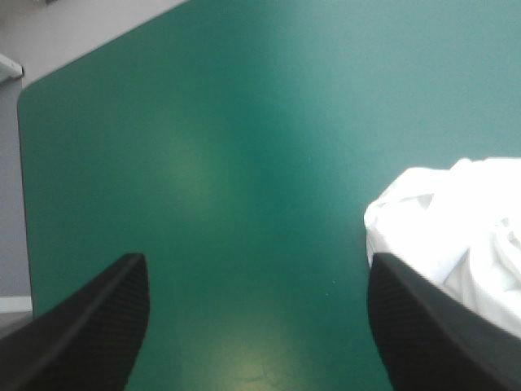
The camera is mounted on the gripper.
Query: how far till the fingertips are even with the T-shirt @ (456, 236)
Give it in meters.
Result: 0.201 m.
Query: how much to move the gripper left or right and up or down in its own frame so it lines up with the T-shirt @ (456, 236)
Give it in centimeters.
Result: Go 16.9 cm to the right and 9.9 cm down.
